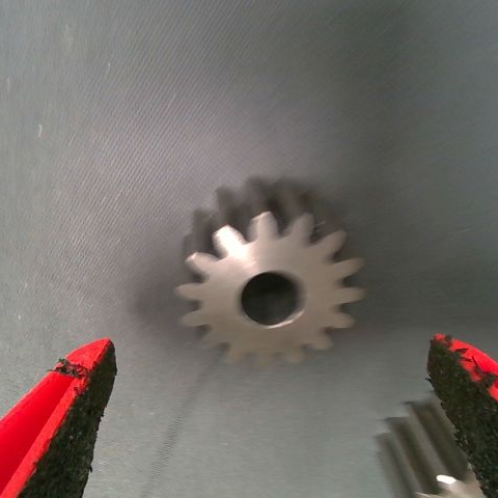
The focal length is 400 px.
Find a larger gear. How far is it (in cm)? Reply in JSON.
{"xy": [270, 291], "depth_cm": 9.6}
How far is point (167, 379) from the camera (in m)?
0.131
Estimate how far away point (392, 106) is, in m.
0.095
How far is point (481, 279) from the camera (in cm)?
11.8
